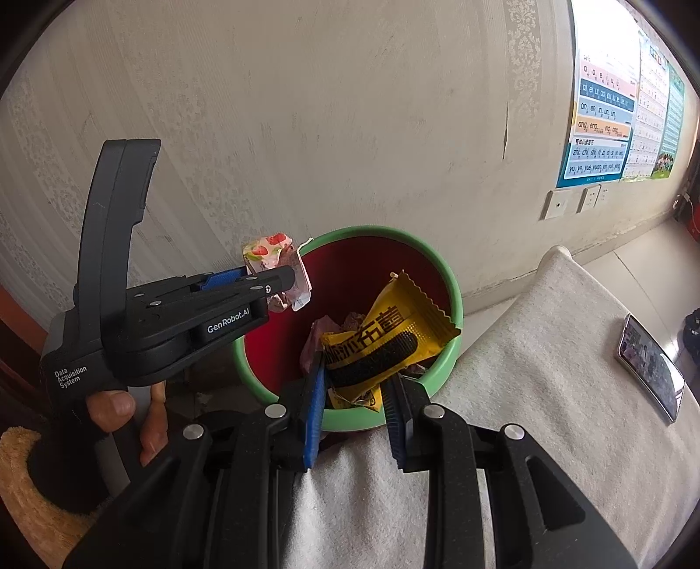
Could you work out the distance between point (288, 184) and point (434, 424) in centimeters? Answer in JSON.
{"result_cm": 36.6}
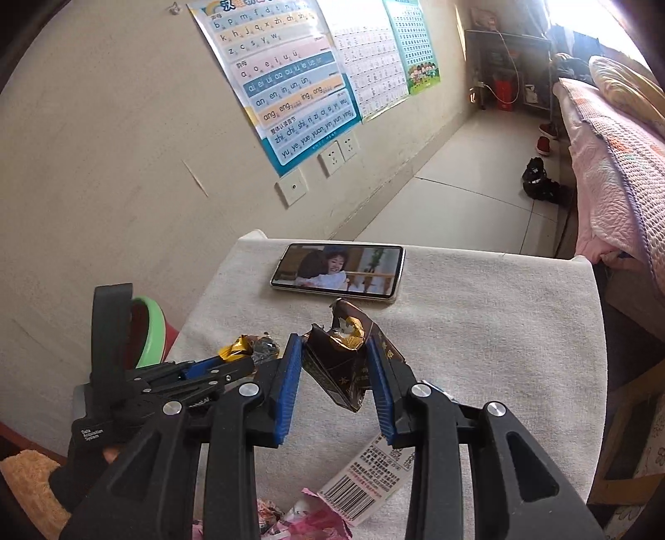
Could you work out the distance between point (303, 80) and point (168, 352) in centimeters? Answer in JSON.
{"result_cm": 73.1}
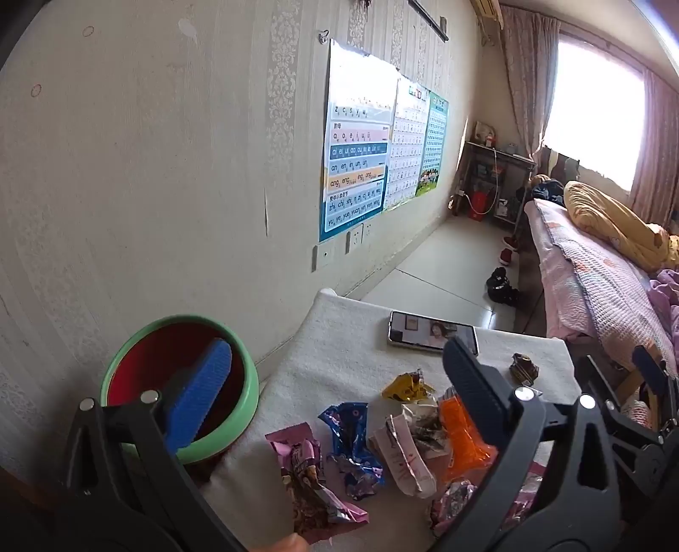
Could you work out the distance between point (207, 264) and point (349, 123) in centimeters? Answer in JSON.
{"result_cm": 53.3}
